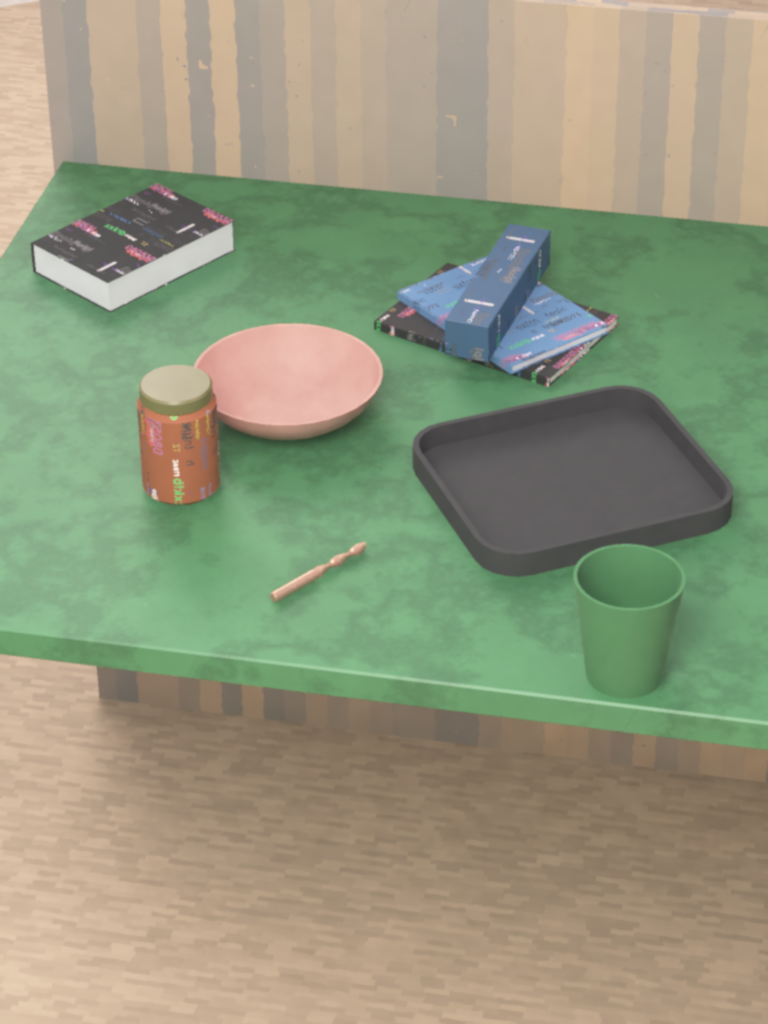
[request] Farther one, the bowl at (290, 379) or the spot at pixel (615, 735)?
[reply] spot at pixel (615, 735)
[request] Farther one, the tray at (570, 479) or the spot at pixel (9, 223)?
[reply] spot at pixel (9, 223)
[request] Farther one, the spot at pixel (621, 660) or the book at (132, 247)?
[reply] book at (132, 247)
